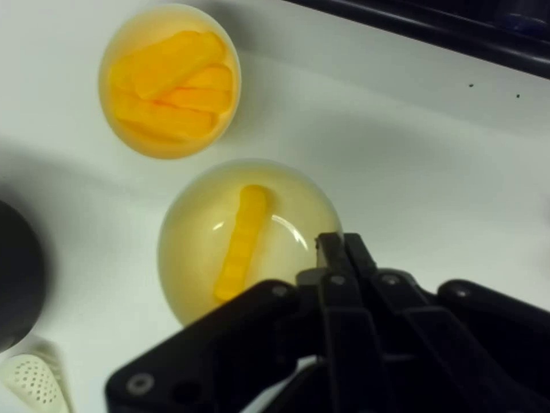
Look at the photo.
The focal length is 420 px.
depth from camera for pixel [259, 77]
0.252 m
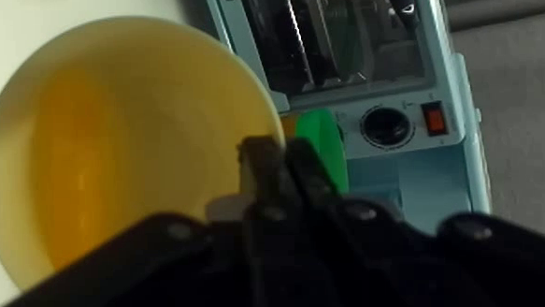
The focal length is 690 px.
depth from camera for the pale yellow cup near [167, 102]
0.183 m
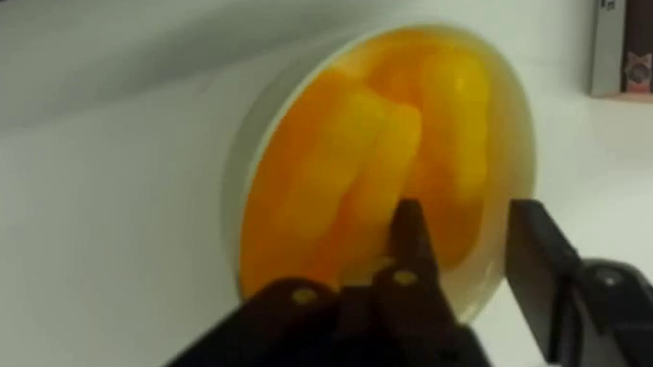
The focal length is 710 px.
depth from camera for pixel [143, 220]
0.188 m
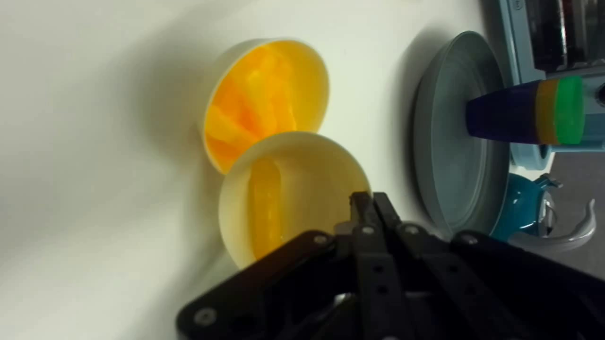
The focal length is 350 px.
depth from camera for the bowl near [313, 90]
0.226 m
